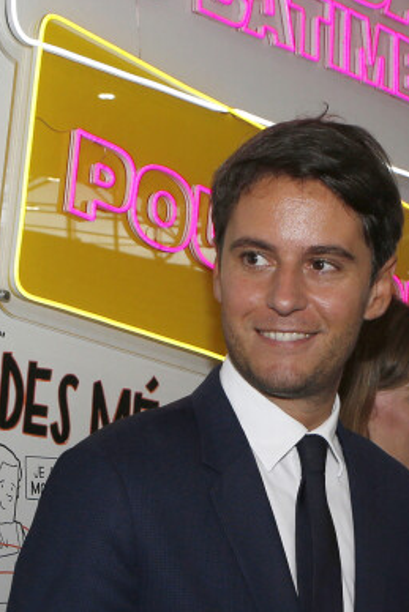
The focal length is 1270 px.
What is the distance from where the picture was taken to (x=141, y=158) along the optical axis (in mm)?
2382

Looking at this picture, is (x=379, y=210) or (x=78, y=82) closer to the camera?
(x=379, y=210)

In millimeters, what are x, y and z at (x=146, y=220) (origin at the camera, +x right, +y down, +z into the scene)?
(-108, -157, 2378)

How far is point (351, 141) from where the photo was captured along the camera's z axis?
1.81 meters

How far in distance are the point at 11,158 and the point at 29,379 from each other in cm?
37

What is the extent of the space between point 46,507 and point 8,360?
2.15 ft

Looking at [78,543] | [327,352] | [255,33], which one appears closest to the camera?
[78,543]

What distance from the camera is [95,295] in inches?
89.0

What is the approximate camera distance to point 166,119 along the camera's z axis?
96.1 inches

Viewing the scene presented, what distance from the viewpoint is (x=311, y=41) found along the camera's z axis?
9.41 ft

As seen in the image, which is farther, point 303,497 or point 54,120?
point 54,120

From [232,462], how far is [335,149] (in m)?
0.47

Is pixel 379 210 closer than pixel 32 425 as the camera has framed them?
Yes

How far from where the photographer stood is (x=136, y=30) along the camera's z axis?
242cm

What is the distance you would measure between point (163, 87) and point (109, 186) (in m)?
0.25

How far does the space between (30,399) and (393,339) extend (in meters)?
0.76

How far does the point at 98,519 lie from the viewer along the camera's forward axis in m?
1.47

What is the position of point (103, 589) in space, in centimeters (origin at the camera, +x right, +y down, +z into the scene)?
(-12, 32, 143)

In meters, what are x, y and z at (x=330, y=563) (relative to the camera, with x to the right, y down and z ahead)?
(0.16, 0.33, 1.61)

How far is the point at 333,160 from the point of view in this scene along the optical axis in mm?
1773

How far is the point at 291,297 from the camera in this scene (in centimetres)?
171

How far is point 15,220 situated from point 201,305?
50 centimetres

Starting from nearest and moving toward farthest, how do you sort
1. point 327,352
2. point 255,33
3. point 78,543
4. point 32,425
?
point 78,543, point 327,352, point 32,425, point 255,33
